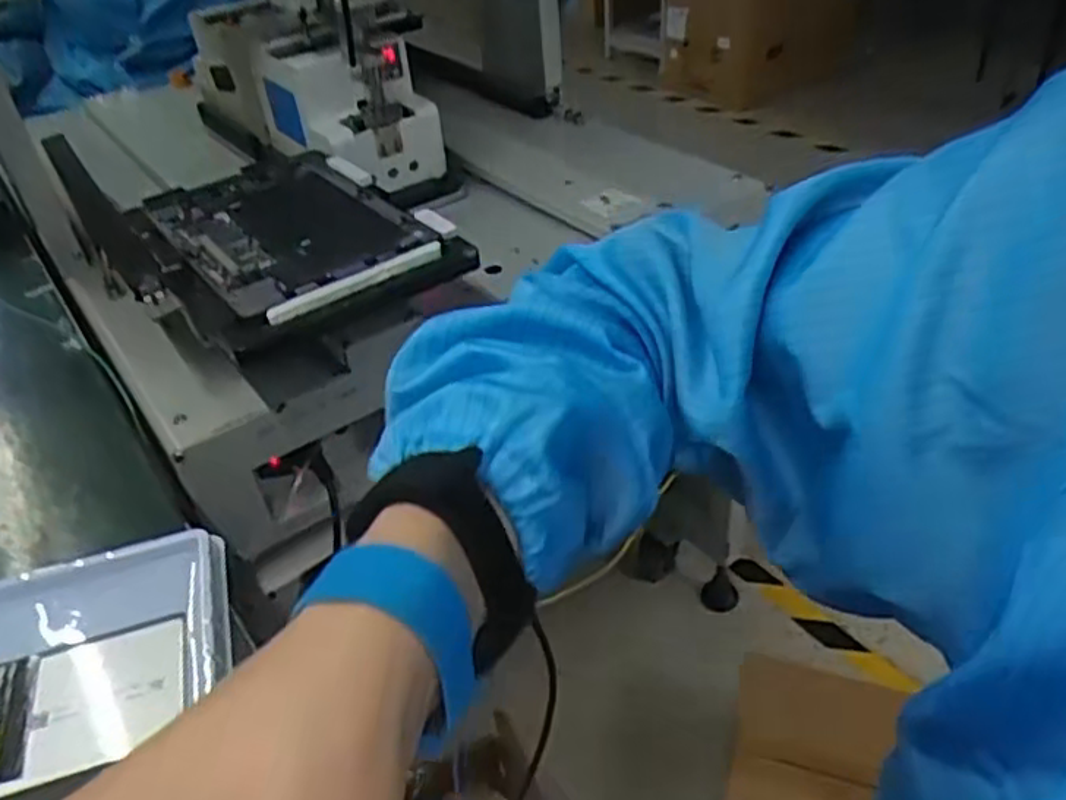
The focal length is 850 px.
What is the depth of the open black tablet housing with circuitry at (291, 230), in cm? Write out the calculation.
Endpoints: (143, 206), (440, 256)
Physical size ≈ 27.4 cm
Size in the image = √((440 - 143)² + (256 - 206)²) = 301 px
Depth = focal length · physical size / size in the image = 850 · 27.4 / 301 = 77.4 cm
